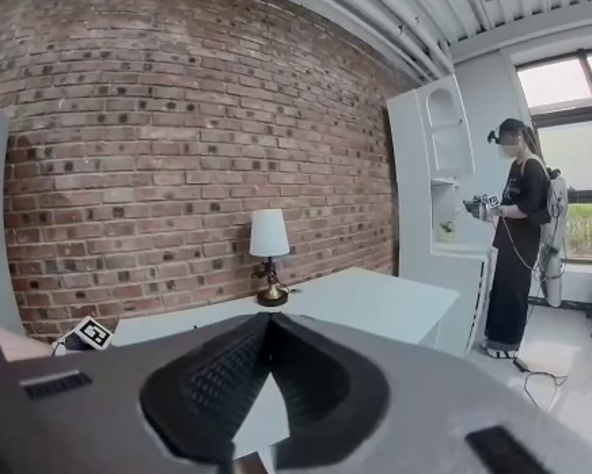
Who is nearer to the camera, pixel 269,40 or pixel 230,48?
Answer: pixel 230,48
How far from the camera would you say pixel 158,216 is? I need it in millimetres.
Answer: about 647 mm
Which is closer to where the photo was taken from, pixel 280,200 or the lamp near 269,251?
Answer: the lamp near 269,251
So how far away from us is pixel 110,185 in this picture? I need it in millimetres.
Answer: about 533 mm
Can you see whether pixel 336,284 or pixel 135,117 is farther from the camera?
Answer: pixel 336,284
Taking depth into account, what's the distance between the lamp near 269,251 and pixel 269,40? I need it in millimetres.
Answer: about 1118 mm
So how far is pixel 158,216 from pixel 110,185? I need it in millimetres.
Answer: about 210 mm
